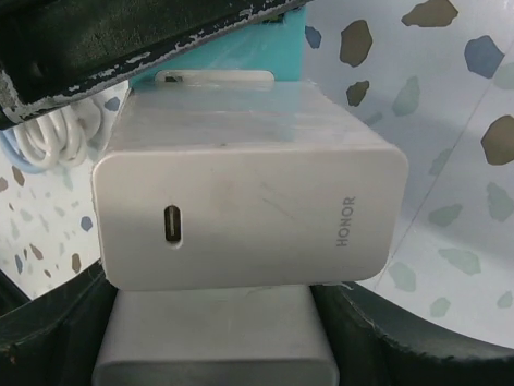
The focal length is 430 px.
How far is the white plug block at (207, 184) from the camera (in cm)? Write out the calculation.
Actual size ≈ 5.6 cm
Endpoints: (94, 188), (405, 179)
Size in pixels = √((405 − 94)² + (188 − 179)²) = 311 px
Depth = focal length × actual size ÷ size in pixels = 430 × 5.6 ÷ 311 = 7.7 cm
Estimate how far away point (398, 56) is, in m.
0.177
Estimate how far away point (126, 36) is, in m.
0.102
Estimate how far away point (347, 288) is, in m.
0.102
